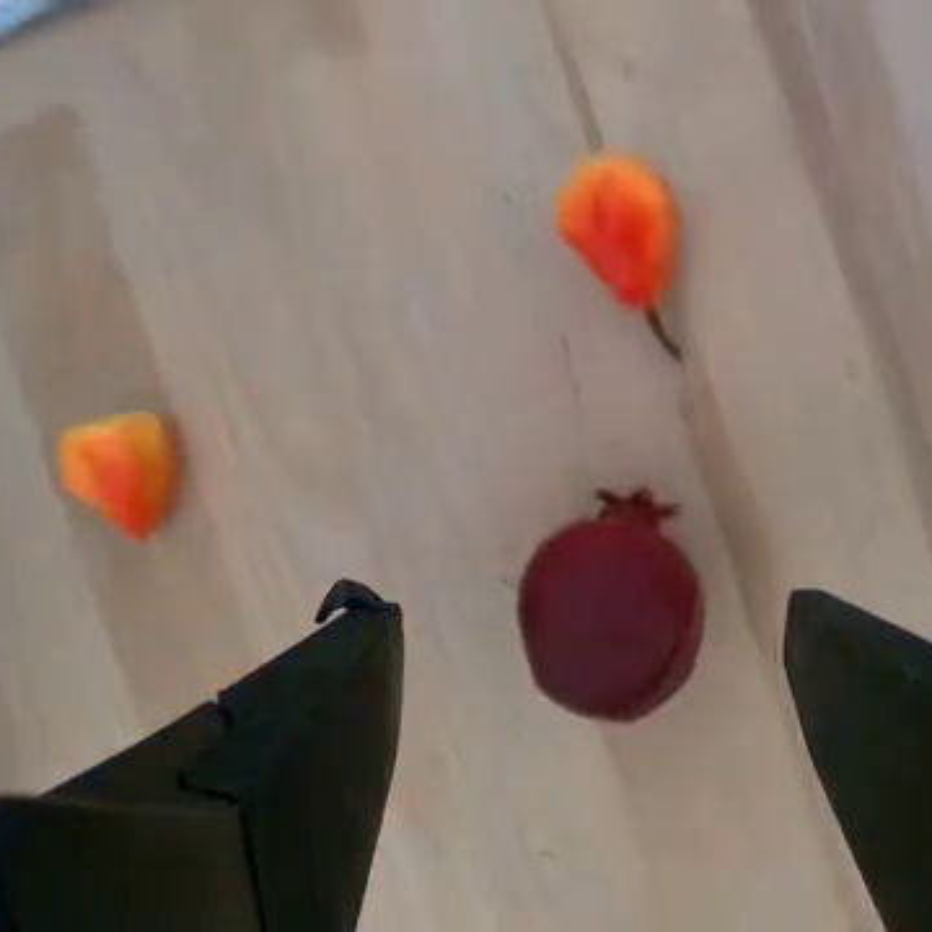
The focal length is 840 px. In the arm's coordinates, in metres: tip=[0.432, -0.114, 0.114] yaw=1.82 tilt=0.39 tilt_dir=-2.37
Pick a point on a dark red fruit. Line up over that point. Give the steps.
Dark red fruit: at (609, 614)
Where the gripper would land: (629, 558)
Error right in the image ≈ -0.004 m
Error up in the image ≈ -0.012 m
Image right, in the arm's axes = (cos(yaw), sin(yaw)) = (cos(1.82), sin(1.82)) = (-0.247, 0.969)
Image up, in the arm's axes = (-sin(yaw), cos(yaw)) = (-0.969, -0.247)
Move = error right × image right + error up × image up = -0.004 × (-0.247, 0.969) + (-0.012) × (-0.969, -0.247) = (0.013, -0.001) m
Goal = tip + move = (0.432, -0.114) + (0.013, -0.001) = (0.445, -0.115) m
Distance to move = √(0.013² + (-0.001)²) = 0.013 m
Lined up before the move (within 0.02 m)? 0.013 < 0.02, so yes
